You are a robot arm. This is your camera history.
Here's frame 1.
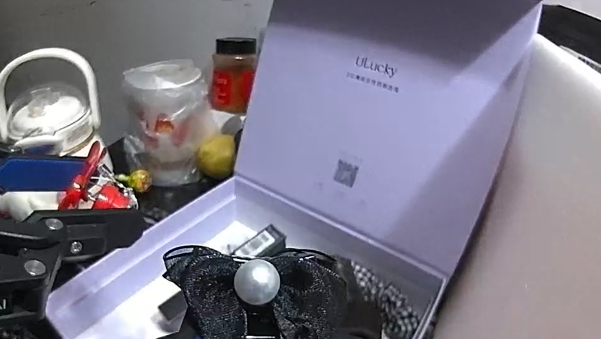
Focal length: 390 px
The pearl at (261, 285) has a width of 1.2 centimetres.
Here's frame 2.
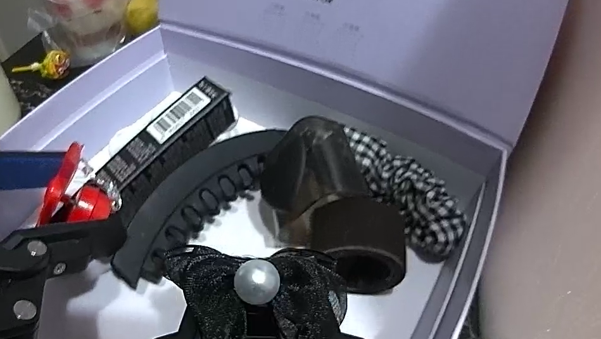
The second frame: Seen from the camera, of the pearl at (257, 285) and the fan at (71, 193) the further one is the fan.
